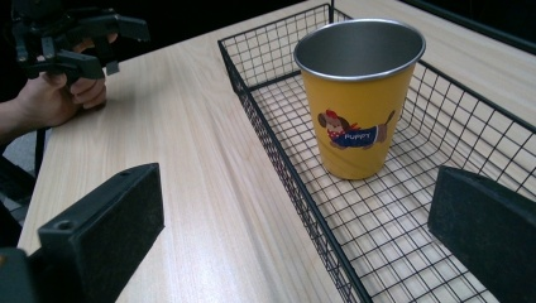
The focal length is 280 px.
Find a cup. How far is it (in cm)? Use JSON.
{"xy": [358, 56], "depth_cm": 22.9}
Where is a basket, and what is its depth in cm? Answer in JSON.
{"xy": [389, 264], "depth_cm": 19.5}
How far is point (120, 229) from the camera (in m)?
0.069
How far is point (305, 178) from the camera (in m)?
0.260
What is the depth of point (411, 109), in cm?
29.9
